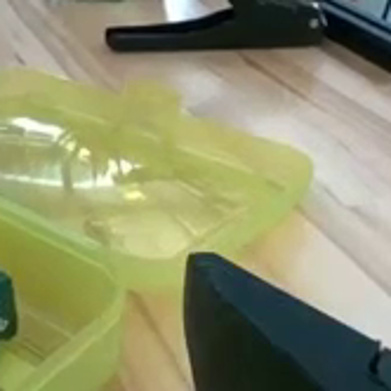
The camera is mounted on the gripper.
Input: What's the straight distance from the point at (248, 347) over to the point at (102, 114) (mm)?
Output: 364 mm
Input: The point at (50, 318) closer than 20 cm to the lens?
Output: No
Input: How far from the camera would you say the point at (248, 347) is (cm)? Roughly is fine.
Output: 9 cm
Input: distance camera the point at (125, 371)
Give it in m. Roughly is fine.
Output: 0.29 m
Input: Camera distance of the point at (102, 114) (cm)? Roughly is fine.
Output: 44 cm
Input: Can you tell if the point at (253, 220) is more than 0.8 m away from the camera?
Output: No
